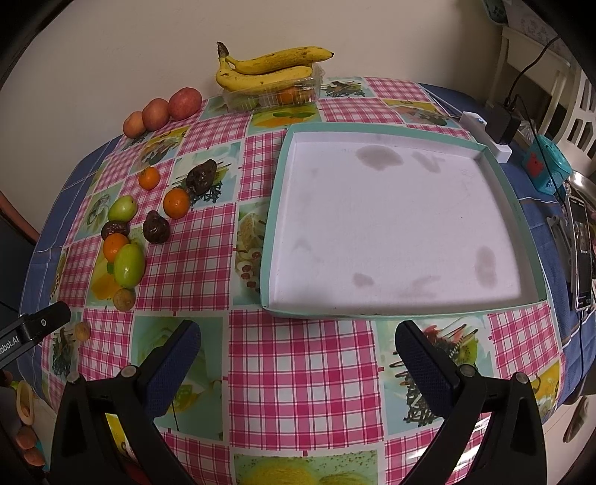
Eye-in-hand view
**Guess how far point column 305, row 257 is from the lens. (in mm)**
It's roughly 206 mm from the lens.

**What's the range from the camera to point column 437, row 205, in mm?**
I'd estimate 213 mm.

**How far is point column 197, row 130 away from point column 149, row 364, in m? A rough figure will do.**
Roughly 0.41 m in a straight line.

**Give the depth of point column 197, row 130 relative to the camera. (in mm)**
I'd say 343 mm.

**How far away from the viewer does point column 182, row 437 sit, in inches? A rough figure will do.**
Somewhere near 5 in.

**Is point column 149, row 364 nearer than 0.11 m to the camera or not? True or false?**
True.

